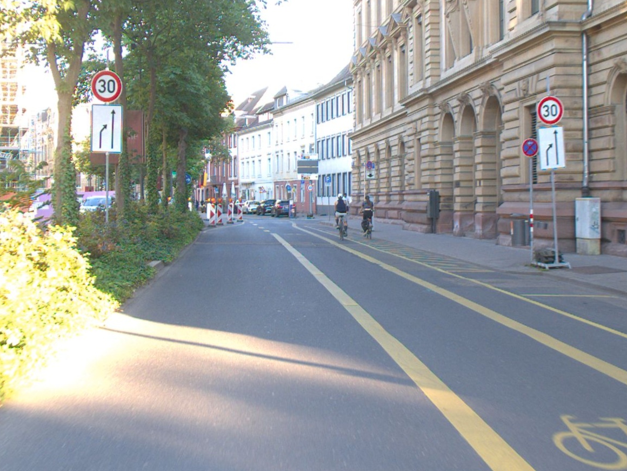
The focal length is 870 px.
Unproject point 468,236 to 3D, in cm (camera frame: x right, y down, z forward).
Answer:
(549, 5, 3079)

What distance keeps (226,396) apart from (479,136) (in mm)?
24867

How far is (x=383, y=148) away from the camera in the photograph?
168 feet

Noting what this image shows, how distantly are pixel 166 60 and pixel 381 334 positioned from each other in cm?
1769

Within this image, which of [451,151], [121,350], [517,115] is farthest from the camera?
[451,151]

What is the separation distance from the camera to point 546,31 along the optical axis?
22.9 m

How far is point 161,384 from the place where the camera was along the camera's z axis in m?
7.21

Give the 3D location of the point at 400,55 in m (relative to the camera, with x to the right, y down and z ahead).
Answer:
(4.69, -9.22, 46.56)

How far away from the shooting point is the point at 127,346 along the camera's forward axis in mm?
9041

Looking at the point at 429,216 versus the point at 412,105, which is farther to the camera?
the point at 412,105

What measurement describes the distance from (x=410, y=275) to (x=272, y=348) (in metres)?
9.00

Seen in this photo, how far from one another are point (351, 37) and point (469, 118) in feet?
101

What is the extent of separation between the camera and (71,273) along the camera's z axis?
10.5 m

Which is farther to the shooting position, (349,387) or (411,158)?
(411,158)

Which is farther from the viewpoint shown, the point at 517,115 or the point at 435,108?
the point at 435,108

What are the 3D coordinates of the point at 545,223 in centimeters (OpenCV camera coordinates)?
(623, -30, 2333)

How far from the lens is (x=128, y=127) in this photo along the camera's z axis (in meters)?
18.8

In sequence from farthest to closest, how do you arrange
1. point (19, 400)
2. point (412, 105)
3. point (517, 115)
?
point (412, 105), point (517, 115), point (19, 400)

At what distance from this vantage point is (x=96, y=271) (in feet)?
40.3

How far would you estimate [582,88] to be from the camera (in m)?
22.8

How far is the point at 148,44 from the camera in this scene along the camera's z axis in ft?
82.6

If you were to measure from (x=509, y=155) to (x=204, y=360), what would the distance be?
19.9 metres

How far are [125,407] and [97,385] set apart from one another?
2.64 ft
